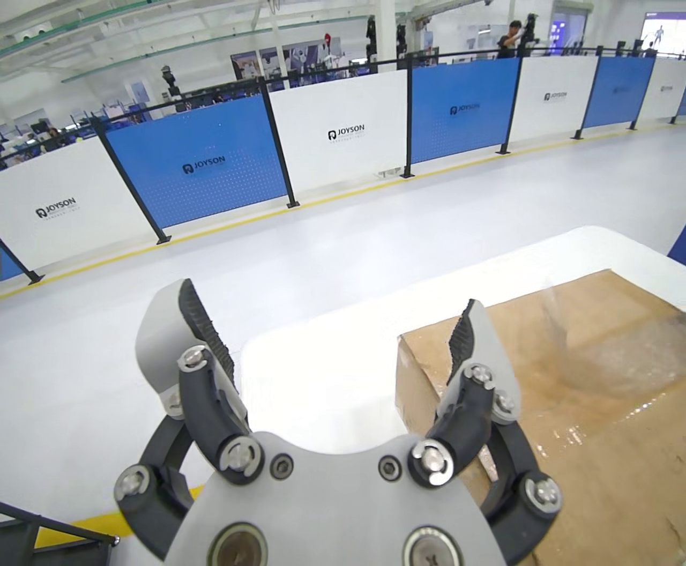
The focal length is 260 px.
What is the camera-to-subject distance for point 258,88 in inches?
88.29

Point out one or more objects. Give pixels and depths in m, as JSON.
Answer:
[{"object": "box", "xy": [579, 386], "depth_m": 0.213}]

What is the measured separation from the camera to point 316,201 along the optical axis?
113.94 inches

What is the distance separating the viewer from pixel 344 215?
251.8cm

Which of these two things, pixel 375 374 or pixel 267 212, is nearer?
pixel 375 374

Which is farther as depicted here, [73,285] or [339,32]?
[339,32]

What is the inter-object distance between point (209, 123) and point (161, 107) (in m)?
0.43

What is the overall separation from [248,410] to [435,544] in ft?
1.35

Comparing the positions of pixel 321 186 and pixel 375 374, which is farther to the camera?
pixel 321 186

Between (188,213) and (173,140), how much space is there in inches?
27.40

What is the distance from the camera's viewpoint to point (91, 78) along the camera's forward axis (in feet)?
10.55

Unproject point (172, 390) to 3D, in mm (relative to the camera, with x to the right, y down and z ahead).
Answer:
(-51, 33, 80)

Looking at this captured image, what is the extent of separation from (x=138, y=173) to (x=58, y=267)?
4.623 feet

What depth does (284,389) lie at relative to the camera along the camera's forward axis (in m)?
0.42

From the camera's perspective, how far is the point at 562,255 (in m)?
0.60

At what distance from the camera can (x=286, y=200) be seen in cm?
293.3

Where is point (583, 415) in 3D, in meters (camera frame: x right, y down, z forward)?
(0.205, 0.104, 0.194)

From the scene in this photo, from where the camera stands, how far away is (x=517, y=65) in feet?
8.93
